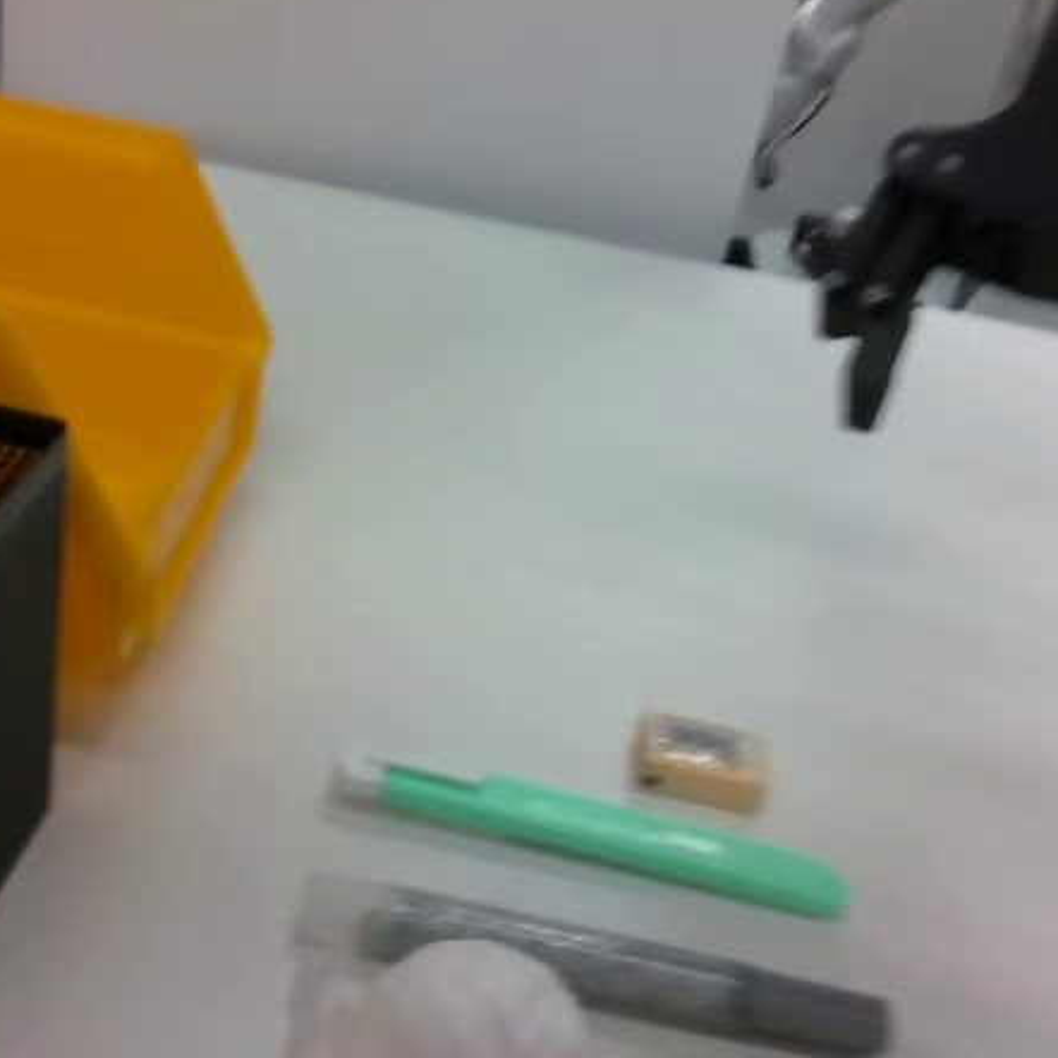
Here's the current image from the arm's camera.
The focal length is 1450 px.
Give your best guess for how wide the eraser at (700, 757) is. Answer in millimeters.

23 mm

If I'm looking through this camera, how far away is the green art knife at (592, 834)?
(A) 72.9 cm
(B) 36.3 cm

(B) 36.3 cm

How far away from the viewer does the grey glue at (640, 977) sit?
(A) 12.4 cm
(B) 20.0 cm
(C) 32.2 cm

(C) 32.2 cm

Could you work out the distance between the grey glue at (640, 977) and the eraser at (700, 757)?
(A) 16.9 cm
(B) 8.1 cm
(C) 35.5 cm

(B) 8.1 cm

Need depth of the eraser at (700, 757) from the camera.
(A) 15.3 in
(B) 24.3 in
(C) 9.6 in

(A) 15.3 in

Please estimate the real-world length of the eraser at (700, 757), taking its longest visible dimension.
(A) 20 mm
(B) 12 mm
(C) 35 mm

(C) 35 mm

